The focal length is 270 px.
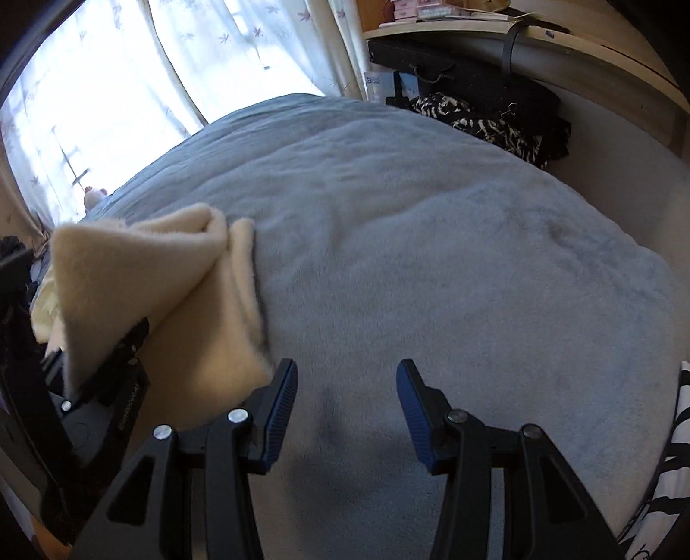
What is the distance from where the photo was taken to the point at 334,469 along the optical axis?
128 mm

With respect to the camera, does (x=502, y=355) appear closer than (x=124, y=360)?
No

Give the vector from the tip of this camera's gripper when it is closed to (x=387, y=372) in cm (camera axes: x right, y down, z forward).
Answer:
(2.5, 1.1, 3.1)

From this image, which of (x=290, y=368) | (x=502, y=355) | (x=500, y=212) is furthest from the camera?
(x=500, y=212)

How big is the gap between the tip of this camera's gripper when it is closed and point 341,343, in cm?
5.3

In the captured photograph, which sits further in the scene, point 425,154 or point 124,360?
point 425,154

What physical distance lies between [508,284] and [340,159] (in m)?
0.316

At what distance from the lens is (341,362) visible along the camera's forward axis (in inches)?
6.77

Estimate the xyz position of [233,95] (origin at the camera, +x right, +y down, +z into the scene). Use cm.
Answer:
(-50.3, -90.6, 85.0)

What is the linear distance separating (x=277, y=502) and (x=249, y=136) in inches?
28.98

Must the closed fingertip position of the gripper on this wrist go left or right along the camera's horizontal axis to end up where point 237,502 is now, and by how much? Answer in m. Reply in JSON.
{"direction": "left", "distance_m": 0.025}

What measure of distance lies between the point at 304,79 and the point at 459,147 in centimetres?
102.1

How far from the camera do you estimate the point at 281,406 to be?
0.084 m

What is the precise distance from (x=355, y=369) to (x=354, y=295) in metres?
0.063

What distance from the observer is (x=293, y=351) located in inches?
7.28

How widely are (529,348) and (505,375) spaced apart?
28mm

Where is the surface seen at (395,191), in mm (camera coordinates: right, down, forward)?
(59, -126, 293)

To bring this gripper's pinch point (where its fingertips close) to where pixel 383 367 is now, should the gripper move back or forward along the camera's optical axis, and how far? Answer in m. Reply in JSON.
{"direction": "forward", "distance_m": 0.034}

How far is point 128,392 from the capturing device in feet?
0.312

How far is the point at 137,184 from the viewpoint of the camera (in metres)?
0.638

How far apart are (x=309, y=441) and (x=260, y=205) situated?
30.2 centimetres

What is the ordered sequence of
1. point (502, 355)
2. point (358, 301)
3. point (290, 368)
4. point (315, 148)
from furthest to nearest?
point (315, 148) → point (358, 301) → point (502, 355) → point (290, 368)

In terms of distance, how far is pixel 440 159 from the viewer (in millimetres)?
320

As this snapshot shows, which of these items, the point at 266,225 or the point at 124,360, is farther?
the point at 266,225

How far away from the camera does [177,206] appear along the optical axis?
1.358ft

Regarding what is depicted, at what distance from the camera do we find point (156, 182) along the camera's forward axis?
1.756 feet

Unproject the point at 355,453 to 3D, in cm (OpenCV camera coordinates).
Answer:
(0.5, 8.9, 13.2)
